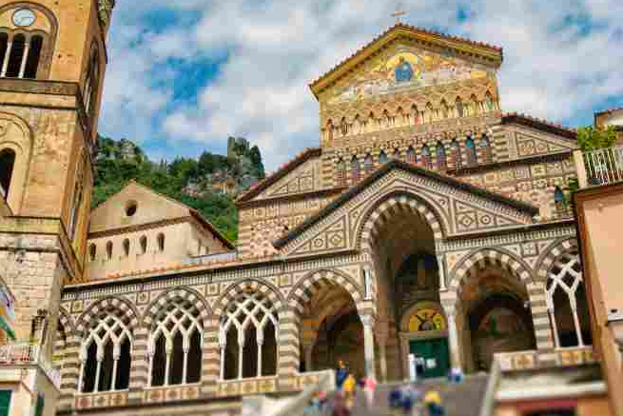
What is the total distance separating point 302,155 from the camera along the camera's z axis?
36808mm

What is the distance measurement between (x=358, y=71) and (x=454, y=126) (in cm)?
578

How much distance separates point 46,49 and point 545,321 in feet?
78.6

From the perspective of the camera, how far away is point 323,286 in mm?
26447

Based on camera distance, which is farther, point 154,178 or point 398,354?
point 154,178

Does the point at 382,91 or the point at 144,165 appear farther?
the point at 144,165

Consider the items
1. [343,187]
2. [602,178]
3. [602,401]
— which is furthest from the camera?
[343,187]

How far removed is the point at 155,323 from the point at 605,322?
1655 centimetres

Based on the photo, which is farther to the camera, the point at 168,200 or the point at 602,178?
the point at 168,200

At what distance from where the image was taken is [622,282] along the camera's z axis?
15602 millimetres

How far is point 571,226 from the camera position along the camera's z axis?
24278 mm

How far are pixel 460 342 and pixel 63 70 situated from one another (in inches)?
806

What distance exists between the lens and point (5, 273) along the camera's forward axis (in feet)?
94.3

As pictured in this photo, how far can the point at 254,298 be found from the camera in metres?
26.9

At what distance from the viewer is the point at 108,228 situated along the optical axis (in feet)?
125

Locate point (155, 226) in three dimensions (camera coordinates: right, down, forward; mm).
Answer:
(-7357, 839, 37273)

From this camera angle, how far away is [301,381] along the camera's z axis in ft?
81.5

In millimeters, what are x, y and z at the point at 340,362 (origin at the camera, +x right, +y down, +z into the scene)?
(1023, 5522, 28592)

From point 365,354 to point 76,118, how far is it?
631 inches

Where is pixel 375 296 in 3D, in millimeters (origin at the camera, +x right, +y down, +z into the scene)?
(2056, 2845, 25613)

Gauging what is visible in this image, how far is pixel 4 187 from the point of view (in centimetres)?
3131

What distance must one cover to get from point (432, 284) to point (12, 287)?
1505 cm

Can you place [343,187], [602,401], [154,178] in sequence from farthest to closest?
[154,178] > [343,187] > [602,401]
